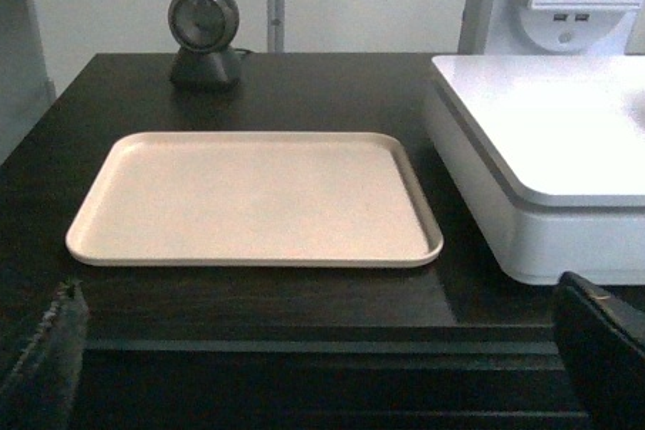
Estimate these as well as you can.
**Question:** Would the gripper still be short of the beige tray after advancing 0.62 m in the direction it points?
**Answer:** nope

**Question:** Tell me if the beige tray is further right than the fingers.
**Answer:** yep

